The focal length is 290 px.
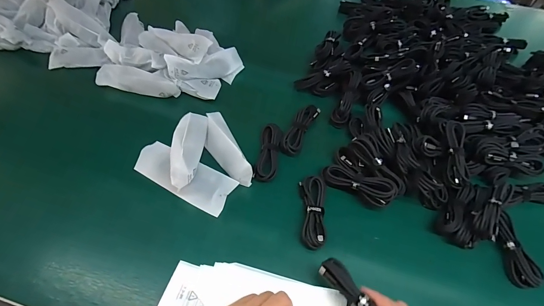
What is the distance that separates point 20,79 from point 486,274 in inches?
39.34

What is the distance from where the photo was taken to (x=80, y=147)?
2.523ft

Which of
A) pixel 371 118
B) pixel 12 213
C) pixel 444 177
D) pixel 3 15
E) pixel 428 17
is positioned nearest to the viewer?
pixel 444 177

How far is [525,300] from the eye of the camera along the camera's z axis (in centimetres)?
40.1

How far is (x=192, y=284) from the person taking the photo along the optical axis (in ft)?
1.195

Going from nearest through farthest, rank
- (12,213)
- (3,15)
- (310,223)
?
(310,223) < (3,15) < (12,213)

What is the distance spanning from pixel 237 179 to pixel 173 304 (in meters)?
0.184

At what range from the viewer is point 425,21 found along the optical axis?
0.723 m

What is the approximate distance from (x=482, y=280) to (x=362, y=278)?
160mm

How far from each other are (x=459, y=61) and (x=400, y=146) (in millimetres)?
302

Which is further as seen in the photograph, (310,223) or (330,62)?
(330,62)

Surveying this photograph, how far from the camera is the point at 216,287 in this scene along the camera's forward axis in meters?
0.364

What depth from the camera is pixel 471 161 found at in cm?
49.2

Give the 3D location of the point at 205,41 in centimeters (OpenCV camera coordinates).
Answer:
(-13.3, -22.2, 57.2)

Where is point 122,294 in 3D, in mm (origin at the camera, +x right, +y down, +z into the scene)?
(-189, 178, 360)

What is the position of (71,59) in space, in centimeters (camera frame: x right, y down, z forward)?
(-40.7, -18.9, 57.9)

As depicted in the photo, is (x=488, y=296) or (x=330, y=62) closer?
(x=488, y=296)

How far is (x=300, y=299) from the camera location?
0.370 m

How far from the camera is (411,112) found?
0.551 meters

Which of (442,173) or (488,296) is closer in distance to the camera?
(488,296)

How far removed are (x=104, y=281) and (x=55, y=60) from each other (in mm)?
462

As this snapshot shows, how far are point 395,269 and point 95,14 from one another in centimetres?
76.9

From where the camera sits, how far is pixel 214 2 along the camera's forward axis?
118.7 centimetres
